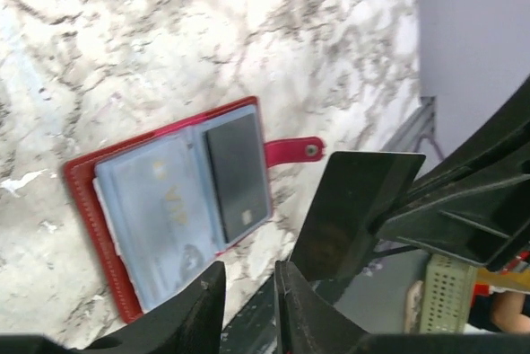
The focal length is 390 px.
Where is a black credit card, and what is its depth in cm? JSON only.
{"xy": [232, 138], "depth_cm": 27.4}
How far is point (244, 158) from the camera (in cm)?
28.9
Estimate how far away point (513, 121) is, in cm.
20.6
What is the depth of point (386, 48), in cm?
51.0
